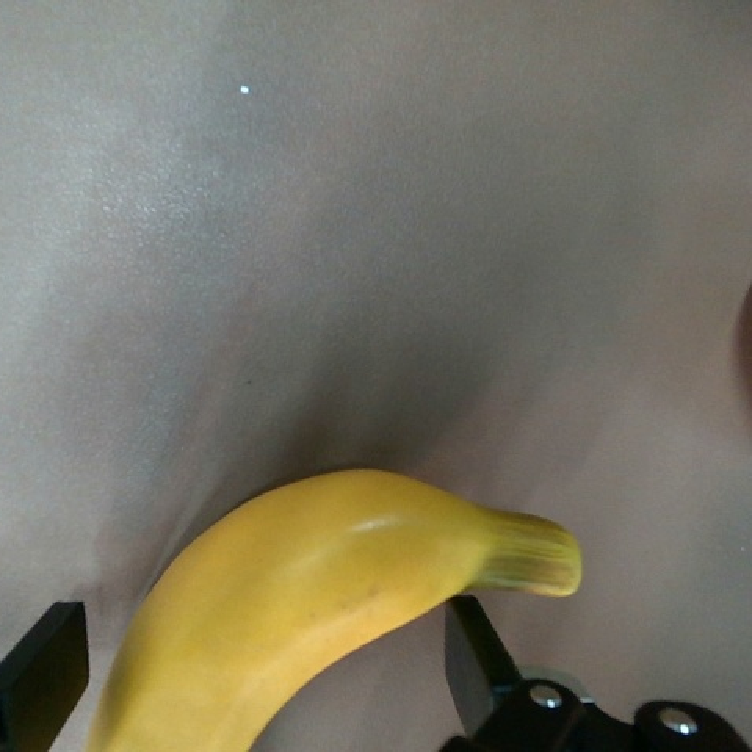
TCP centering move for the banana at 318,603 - 1.3 cm to the right, then 2.1 cm up
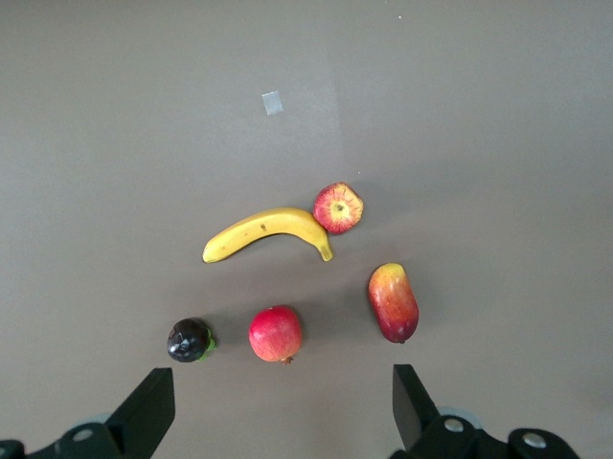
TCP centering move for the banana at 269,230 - 4.7 cm to the left, then 3.4 cm up
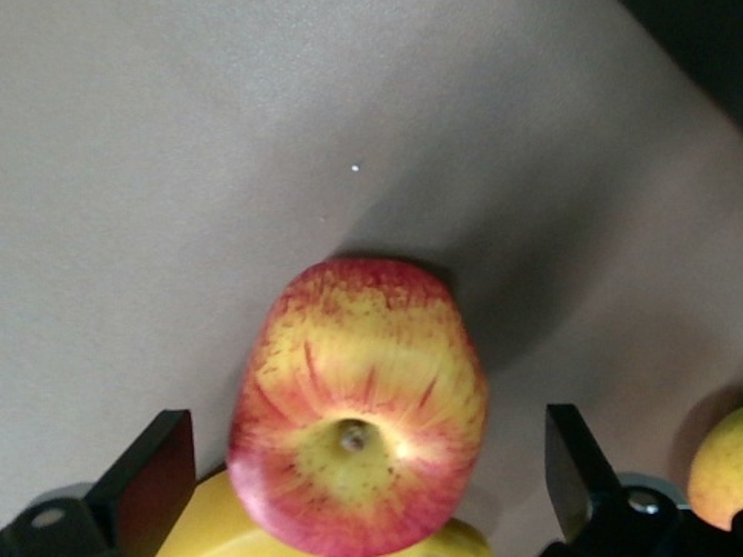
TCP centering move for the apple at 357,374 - 0.2 cm to the left, then 2.3 cm up
